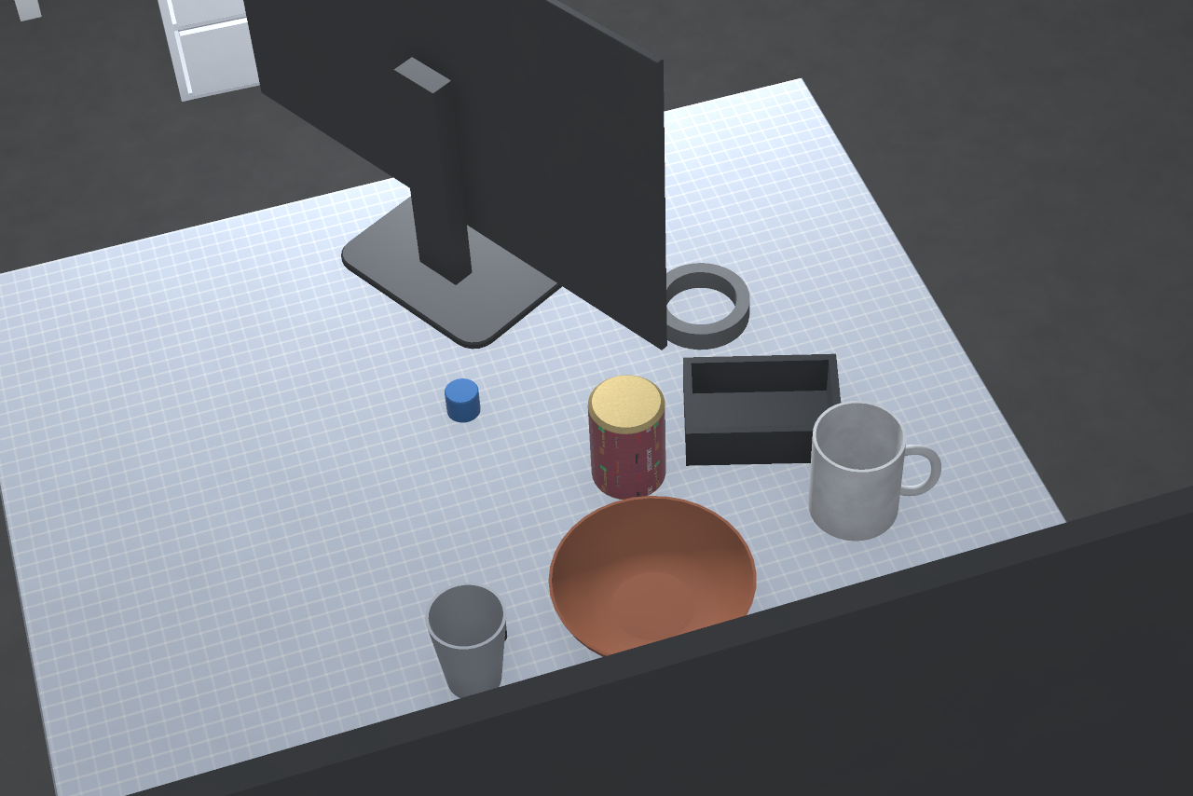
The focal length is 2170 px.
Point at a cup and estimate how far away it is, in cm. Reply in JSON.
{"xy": [468, 626], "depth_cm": 198.9}
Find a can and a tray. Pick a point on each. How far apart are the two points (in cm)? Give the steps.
Can: at (627, 436), depth ~ 205.7 cm
Tray: at (755, 407), depth ~ 220.4 cm
Difference across the image ~ 13.5 cm
Depth difference = 220.4 - 205.7 = 14.7 cm
Straight-line distance = sqrt(difference across the image**2 + depth difference**2) = sqrt(13.5**2 + 14.7**2) = 20.0 cm
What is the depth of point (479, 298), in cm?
230.8
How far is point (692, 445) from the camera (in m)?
2.137
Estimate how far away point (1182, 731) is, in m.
1.660
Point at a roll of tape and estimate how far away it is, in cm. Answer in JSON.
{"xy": [714, 330], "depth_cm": 224.7}
